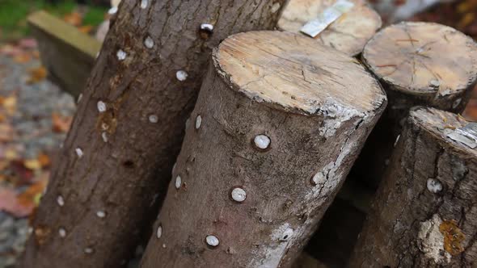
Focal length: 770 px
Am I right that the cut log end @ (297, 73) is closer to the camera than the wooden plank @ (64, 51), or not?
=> yep
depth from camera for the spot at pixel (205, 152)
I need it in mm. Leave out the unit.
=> 563
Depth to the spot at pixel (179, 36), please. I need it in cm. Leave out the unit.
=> 60
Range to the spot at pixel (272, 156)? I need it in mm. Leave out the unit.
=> 544
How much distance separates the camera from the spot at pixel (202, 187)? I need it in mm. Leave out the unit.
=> 572
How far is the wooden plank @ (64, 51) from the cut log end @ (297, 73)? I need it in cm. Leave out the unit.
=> 34
